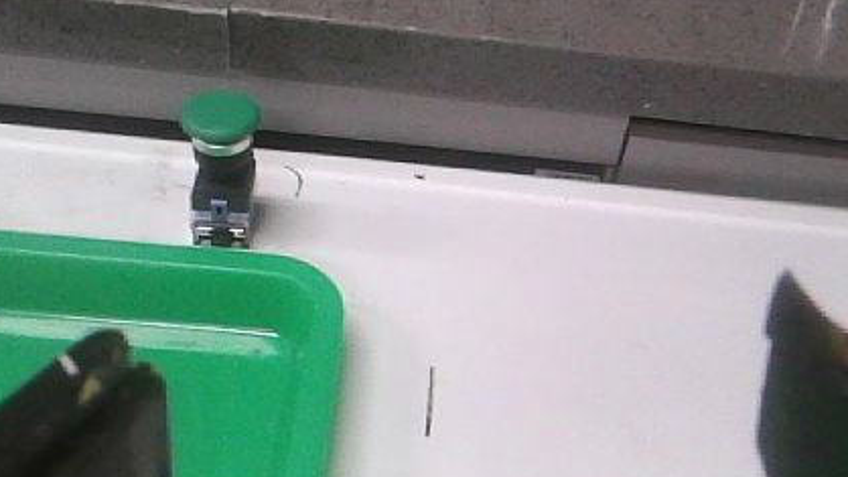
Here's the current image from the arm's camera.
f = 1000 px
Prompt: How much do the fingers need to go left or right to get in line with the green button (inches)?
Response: left: 4.3 in

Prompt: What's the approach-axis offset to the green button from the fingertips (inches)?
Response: 13.8 in

